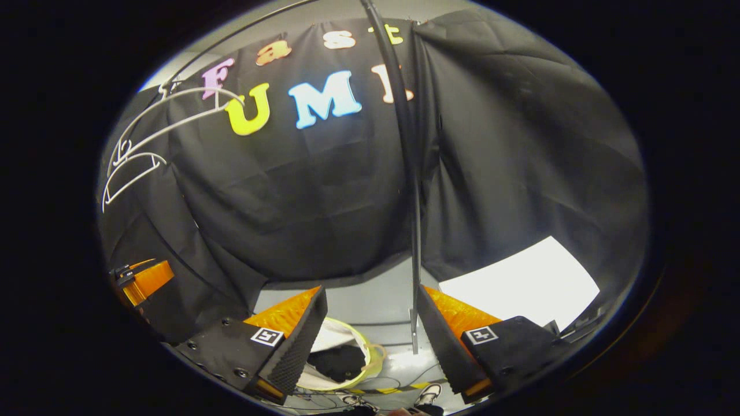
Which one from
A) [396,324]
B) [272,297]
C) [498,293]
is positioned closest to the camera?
[498,293]

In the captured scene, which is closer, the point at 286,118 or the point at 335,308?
the point at 286,118

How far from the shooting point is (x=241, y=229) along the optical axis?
2.784ft

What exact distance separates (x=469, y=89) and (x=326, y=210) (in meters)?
1.009

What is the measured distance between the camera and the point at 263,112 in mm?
688

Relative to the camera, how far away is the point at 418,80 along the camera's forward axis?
2.507ft

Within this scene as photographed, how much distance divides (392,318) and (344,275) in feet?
1.539

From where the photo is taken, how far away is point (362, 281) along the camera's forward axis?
1.153 metres

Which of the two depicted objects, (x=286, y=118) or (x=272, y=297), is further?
(x=272, y=297)

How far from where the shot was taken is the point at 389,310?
92.5cm

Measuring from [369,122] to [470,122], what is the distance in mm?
491

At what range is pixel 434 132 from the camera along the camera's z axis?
0.876 meters

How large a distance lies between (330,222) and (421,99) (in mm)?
930

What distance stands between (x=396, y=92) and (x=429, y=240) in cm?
107.3

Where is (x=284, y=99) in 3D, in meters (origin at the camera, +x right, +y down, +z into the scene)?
(-0.440, -0.644, 0.680)

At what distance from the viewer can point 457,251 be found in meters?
0.954

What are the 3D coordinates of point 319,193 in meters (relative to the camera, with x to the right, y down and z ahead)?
(-0.261, -0.109, 0.899)

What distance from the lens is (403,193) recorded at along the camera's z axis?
101.6 centimetres

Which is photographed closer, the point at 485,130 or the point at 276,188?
the point at 485,130

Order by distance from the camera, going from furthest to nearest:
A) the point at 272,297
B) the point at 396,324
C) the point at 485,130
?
the point at 272,297, the point at 396,324, the point at 485,130

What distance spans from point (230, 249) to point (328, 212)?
0.681 meters

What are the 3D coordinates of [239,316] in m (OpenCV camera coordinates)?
(-0.875, 0.780, 0.788)

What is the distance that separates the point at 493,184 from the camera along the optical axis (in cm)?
67.4
